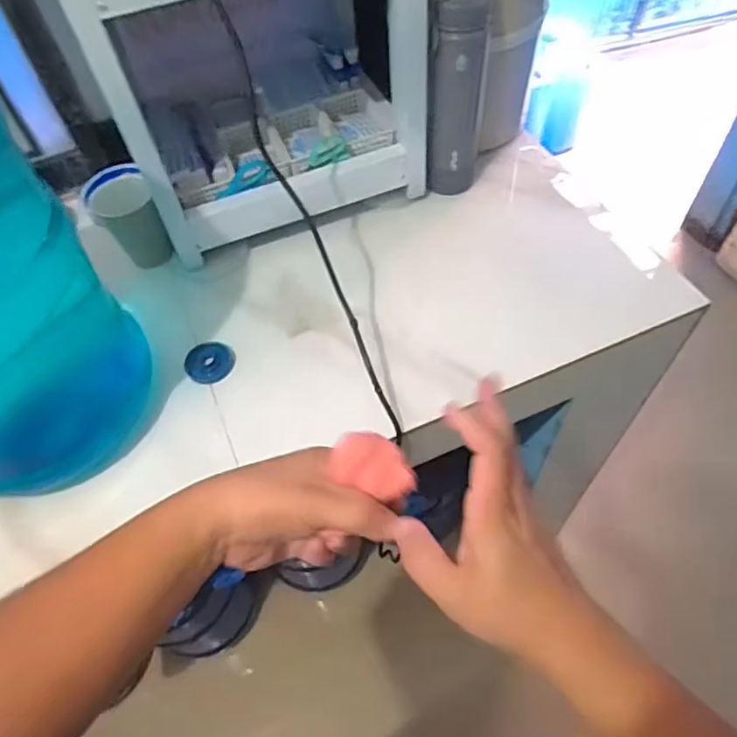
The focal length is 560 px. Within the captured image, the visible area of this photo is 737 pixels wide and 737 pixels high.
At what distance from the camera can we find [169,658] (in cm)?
127.4

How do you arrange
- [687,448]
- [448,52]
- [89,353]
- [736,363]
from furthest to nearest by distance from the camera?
1. [687,448]
2. [736,363]
3. [448,52]
4. [89,353]

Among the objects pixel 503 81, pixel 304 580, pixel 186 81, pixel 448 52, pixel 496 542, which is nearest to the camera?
pixel 496 542

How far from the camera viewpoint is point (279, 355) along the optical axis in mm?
675

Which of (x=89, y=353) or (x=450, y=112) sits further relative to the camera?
(x=450, y=112)

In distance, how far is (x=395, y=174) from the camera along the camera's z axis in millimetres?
780

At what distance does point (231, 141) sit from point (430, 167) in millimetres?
281

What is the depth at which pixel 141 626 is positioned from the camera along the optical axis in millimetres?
321

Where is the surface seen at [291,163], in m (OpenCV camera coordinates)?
(-0.104, -0.275, 0.759)

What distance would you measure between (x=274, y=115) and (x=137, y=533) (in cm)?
69.4

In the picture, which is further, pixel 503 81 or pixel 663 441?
pixel 663 441

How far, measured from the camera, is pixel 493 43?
2.372 feet

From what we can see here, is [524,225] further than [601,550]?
No

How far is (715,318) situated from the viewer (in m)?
1.992

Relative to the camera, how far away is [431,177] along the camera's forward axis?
80.4 cm

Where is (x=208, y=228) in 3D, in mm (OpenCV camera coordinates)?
(-208, -181, 730)

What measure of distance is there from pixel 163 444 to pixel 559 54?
2415mm

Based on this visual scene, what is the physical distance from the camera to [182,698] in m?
1.389

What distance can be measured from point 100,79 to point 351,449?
1.467 ft

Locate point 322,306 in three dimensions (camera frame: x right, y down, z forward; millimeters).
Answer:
(-59, -77, 704)

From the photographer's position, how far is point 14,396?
0.565 m

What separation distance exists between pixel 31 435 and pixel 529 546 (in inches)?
20.17

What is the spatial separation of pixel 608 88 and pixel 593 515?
67.87 inches
